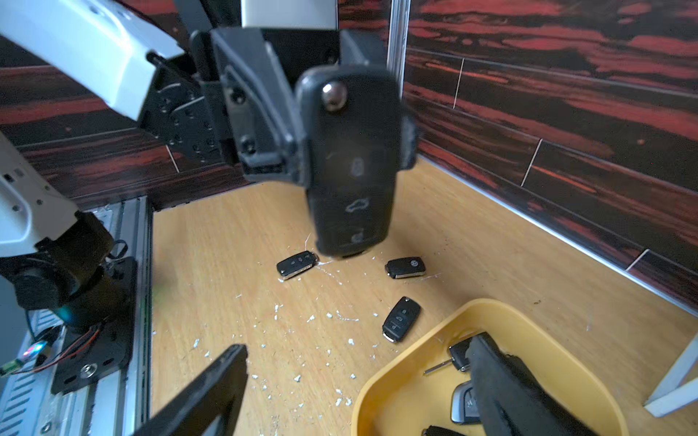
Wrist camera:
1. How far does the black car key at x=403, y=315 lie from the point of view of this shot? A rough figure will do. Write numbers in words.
thirty-six centimetres
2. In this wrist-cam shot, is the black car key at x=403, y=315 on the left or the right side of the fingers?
right
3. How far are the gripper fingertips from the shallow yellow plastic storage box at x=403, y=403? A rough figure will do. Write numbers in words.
twenty-six centimetres
